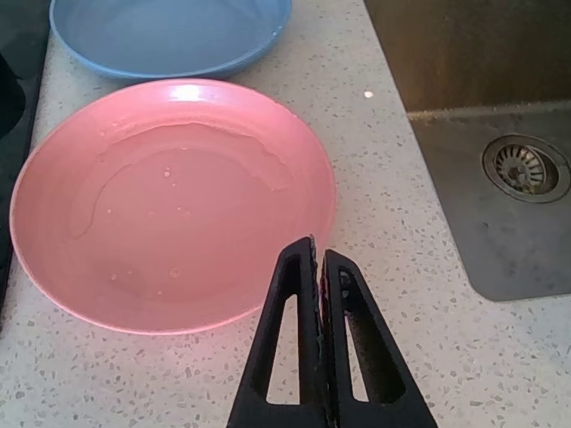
<question>Can you estimate how wide the salmon-pink plate actually is?</question>
<answer>about 19.2 centimetres</answer>
